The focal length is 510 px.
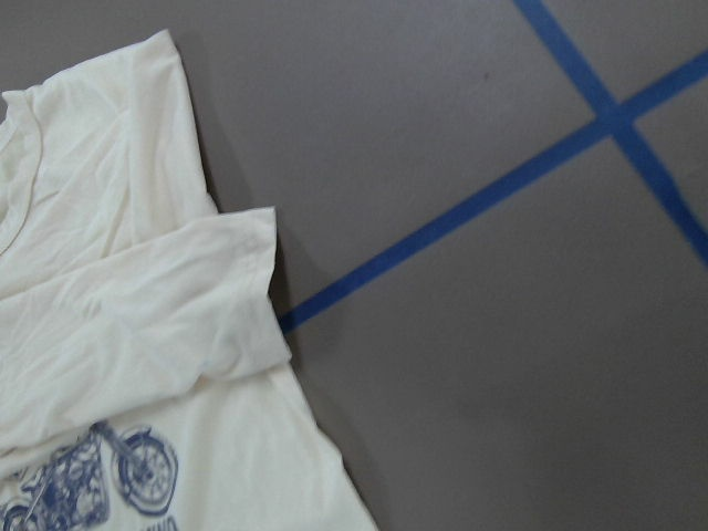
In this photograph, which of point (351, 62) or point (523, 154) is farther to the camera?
point (351, 62)

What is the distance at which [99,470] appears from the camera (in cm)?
32.6

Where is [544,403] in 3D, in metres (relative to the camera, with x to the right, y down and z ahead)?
(0.086, 0.063, 0.232)

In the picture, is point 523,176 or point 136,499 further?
point 136,499

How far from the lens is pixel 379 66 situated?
0.269m

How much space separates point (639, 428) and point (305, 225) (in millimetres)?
186

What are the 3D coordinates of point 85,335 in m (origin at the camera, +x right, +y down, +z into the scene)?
(-0.176, 0.047, 0.334)

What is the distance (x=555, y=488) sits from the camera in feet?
0.749

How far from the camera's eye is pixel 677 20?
0.220 m

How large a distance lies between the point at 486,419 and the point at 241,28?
0.257 metres

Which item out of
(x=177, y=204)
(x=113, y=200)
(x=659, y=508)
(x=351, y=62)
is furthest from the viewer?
(x=113, y=200)

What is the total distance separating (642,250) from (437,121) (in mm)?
112

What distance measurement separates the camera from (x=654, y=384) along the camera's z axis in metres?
0.216

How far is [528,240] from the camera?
0.238m

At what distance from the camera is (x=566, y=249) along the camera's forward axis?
0.231m

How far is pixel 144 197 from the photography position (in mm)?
319

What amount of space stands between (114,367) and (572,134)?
294 mm

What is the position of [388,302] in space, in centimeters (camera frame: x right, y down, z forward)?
(1.7, 2.0, 26.1)

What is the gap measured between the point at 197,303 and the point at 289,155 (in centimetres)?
10.0

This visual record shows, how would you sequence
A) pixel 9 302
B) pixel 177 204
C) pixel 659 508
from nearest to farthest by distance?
pixel 659 508 < pixel 177 204 < pixel 9 302

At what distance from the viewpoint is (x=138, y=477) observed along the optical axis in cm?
31.4

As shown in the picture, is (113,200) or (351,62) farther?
(113,200)

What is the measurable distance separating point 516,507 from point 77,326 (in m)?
0.285
